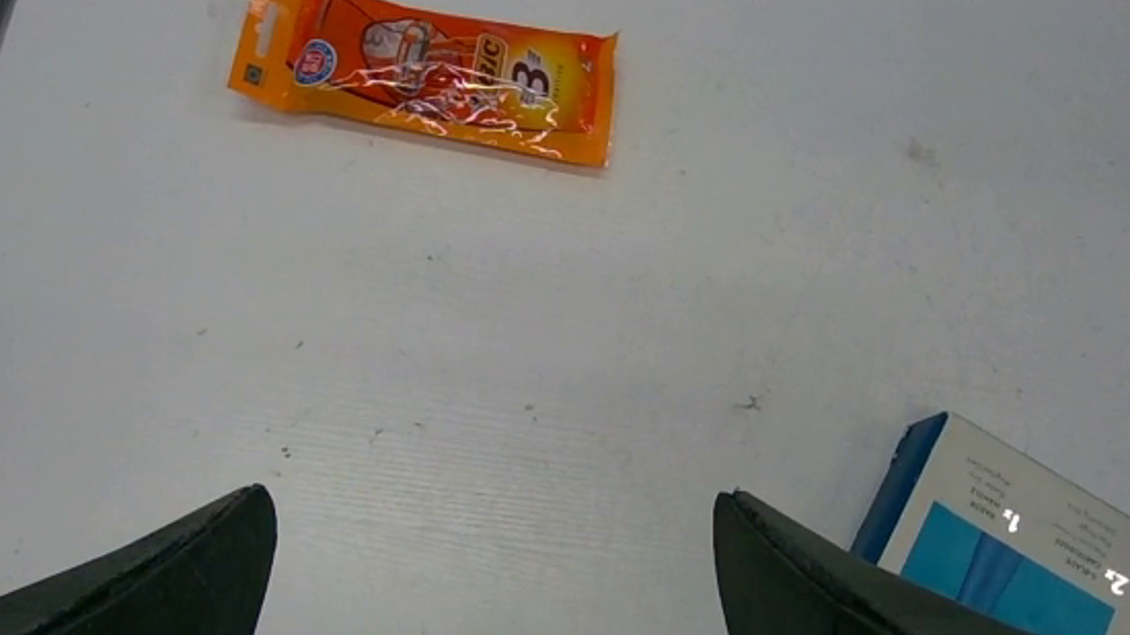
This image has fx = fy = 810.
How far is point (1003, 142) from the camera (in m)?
0.430
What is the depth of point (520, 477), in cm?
37.3
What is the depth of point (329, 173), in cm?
40.0
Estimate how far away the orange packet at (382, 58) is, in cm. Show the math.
True size ≈ 18.4 cm
Opposite edges: (242, 28), (612, 109)
Size in pixels = √((612 − 242)² + (109 − 28)²) = 379 px
Depth = focal length × true size ÷ size in pixels = 810 × 18.4 ÷ 379 = 39.3 cm
